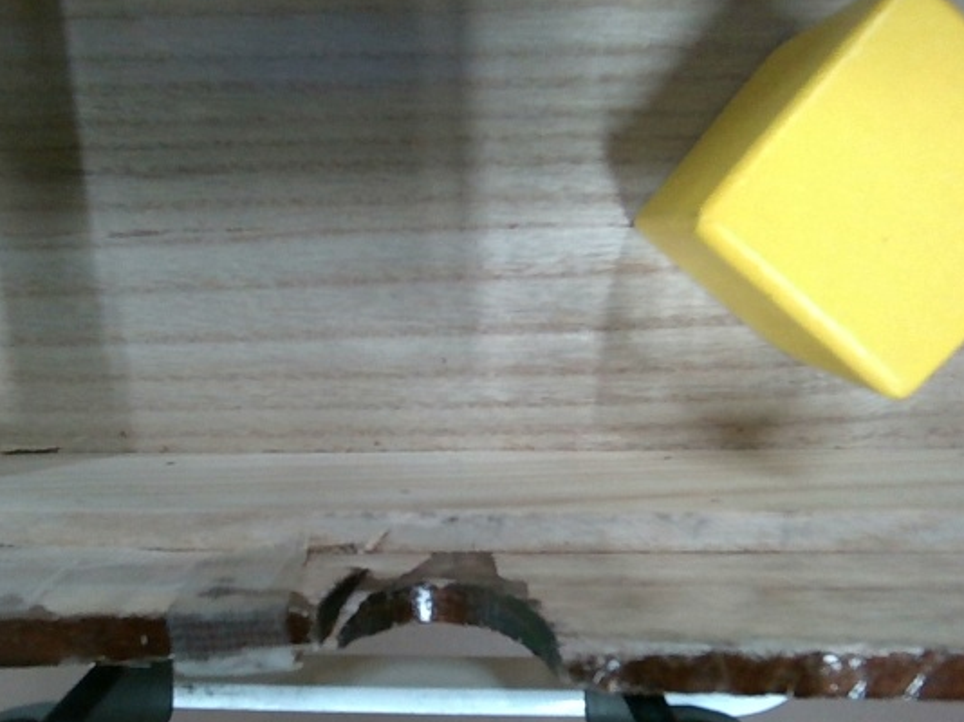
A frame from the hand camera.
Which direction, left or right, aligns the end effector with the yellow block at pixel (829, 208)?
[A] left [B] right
B
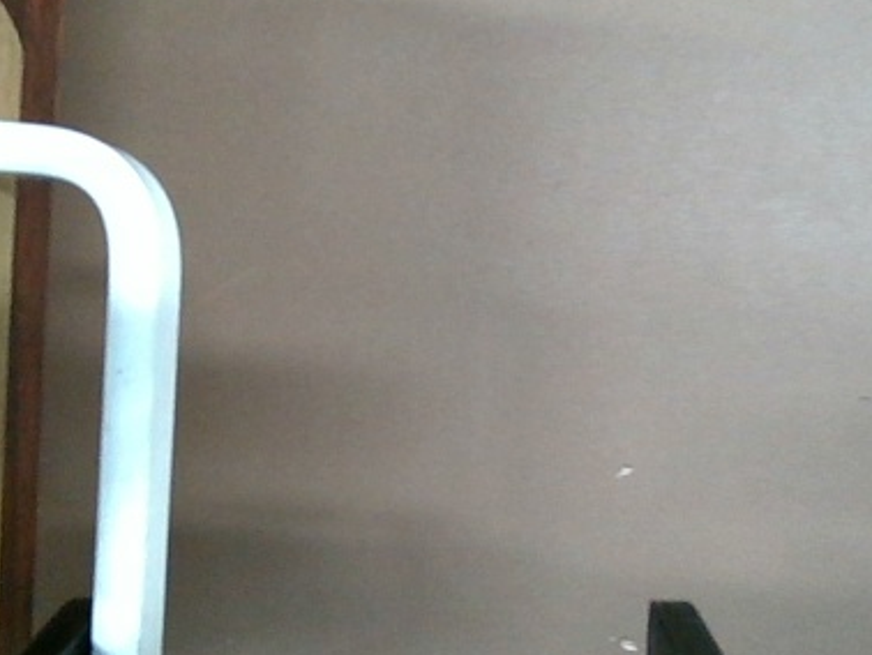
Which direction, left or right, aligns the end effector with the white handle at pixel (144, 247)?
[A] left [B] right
A
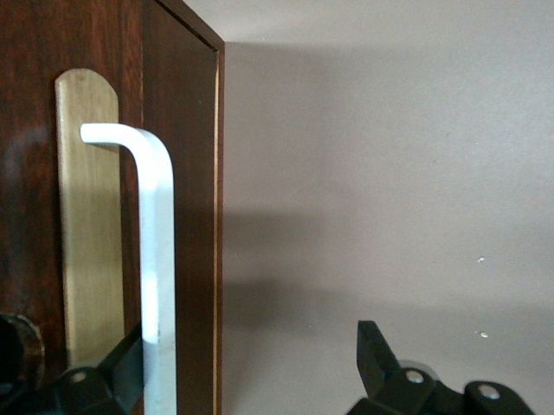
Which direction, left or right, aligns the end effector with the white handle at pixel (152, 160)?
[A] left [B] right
A
